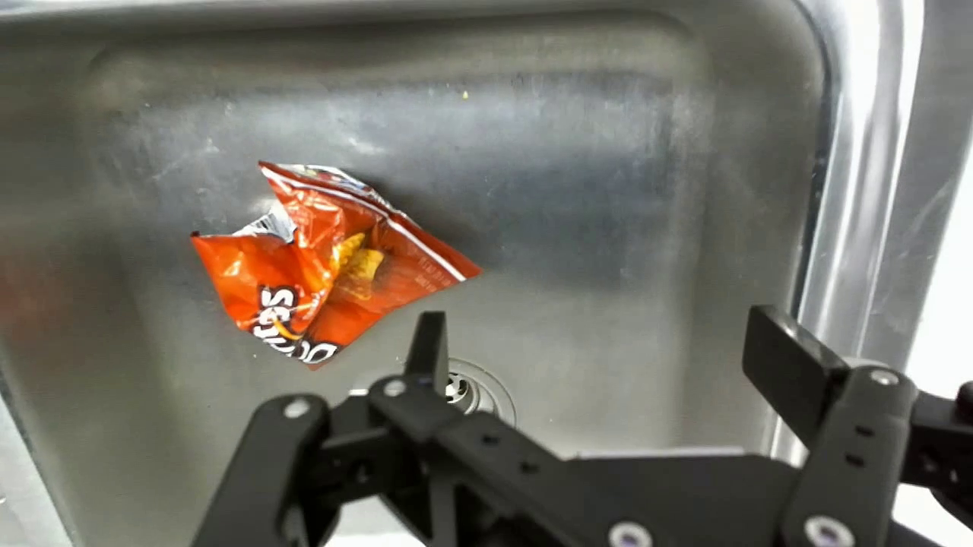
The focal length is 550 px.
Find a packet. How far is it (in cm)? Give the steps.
Position in the image: (332, 260)
Edge pixels: (268, 344), (379, 195)
Span in the image = sqrt((379 - 268)**2 + (344 - 195)**2) = 186 px
True span ~ 10.4 cm
Depth = focal length * true span / span in the image = 550 * 10.4 / 186 = 30.8 cm
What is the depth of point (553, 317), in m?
0.384
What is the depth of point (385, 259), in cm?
31.0
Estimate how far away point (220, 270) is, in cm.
30.0
